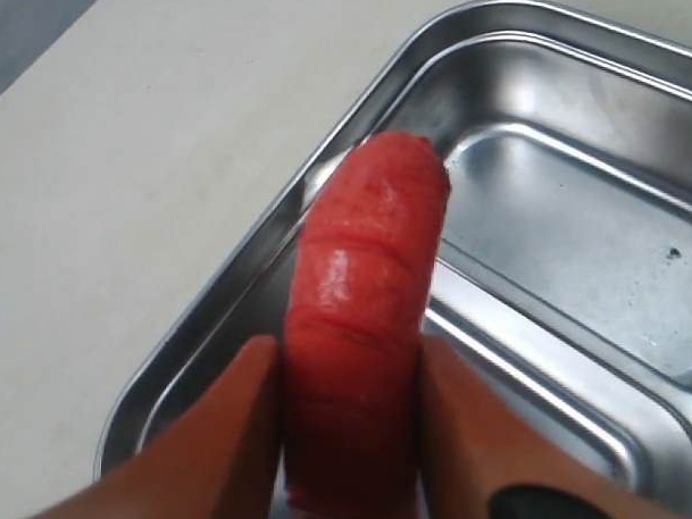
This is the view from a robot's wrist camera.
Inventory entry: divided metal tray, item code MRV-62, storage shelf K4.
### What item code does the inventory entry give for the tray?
The item code is MRV-62.

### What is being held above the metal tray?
A red, sausage-shaped object

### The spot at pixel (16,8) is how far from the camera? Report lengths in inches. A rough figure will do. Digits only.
15

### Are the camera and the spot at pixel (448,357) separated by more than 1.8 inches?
Yes.

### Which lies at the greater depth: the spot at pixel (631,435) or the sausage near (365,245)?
spot at pixel (631,435)

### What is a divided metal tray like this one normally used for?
Holding or serving separate foods

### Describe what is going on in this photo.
A shiny red, sausage-shaped object is held between two blurry fingertips at the bottom of the view. Behind it is a divided metal tray resting on a pale surface.

